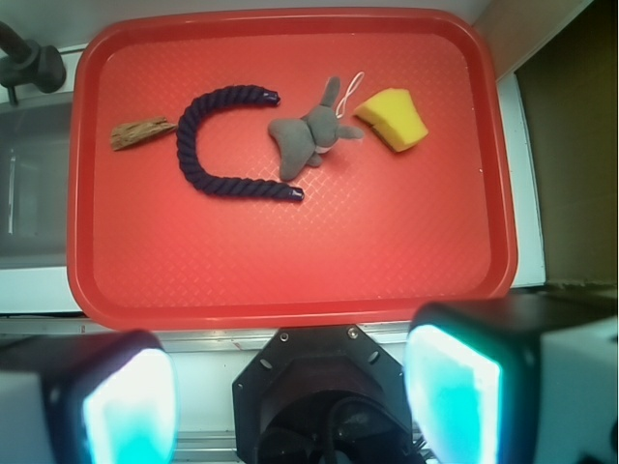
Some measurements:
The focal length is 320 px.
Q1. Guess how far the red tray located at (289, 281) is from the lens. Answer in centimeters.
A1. The camera is 28.9 centimeters from the red tray located at (289, 281).

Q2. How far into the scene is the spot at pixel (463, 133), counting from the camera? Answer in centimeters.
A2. Depth: 30.1 centimeters.

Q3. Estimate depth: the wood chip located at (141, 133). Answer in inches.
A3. Roughly 11.2 inches from the viewpoint.

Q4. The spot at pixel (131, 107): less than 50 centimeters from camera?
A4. Yep.

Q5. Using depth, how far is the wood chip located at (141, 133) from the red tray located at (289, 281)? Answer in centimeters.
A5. Around 19.1 centimeters.

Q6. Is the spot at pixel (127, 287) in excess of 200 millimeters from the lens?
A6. Yep.

